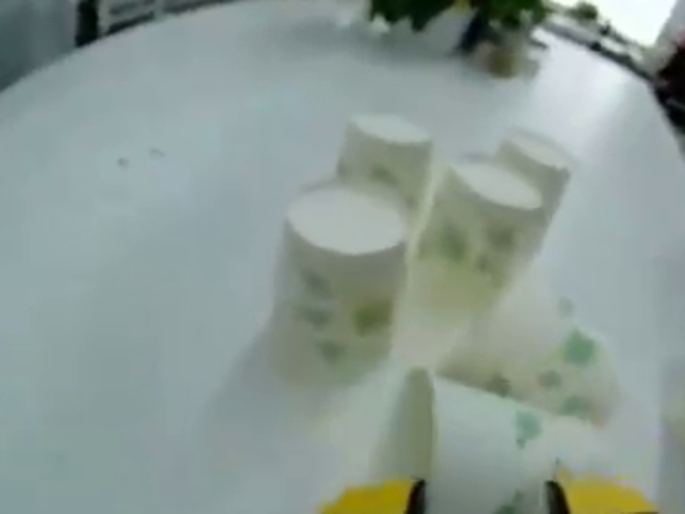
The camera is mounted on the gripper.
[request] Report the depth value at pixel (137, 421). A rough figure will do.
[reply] Roughly 18 cm.
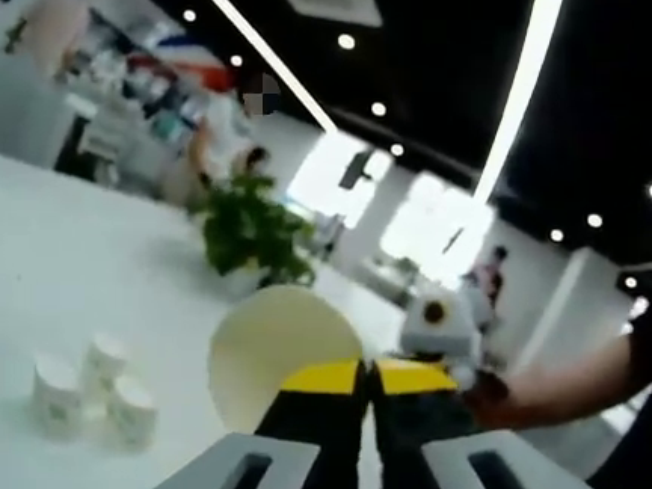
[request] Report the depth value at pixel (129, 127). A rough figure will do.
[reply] Roughly 229 cm.
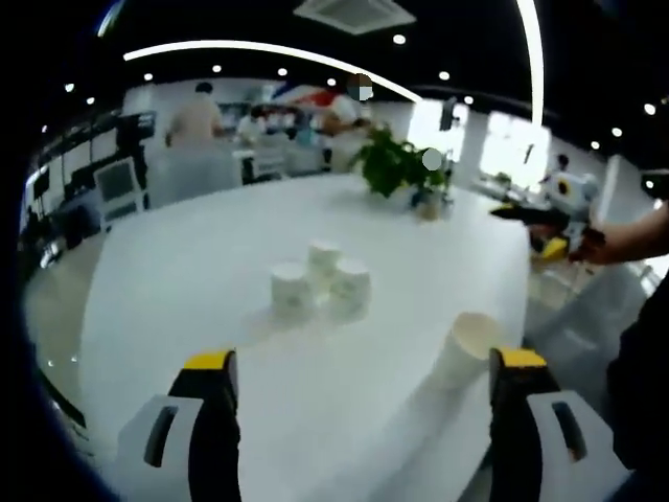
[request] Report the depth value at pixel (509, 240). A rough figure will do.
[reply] Roughly 79 cm.
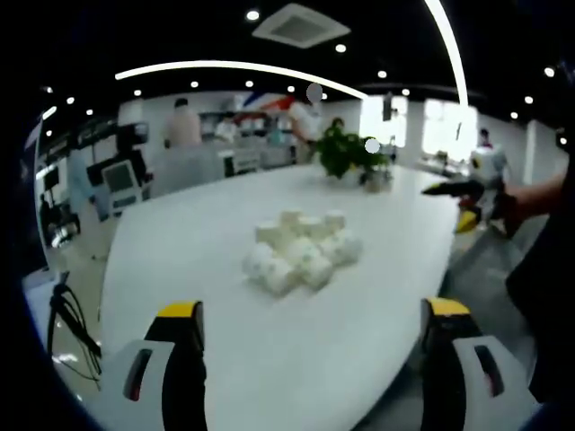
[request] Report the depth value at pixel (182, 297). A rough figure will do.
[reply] Roughly 29 cm.
